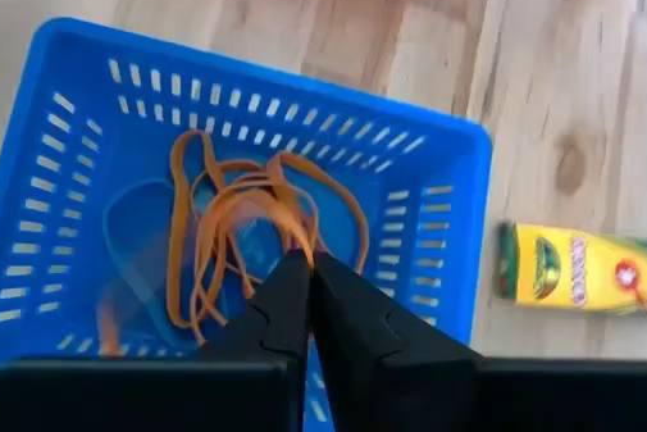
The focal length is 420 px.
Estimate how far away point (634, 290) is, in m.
0.203
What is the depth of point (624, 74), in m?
0.232
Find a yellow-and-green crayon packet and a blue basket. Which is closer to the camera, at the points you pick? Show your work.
Yellow-and-green crayon packet: pixel (569, 269), depth ≈ 19.7 cm
Blue basket: pixel (119, 87), depth ≈ 14.8 cm
Compare the depths: 14.8 < 19.7
Closer to the camera: blue basket
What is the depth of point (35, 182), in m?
0.129
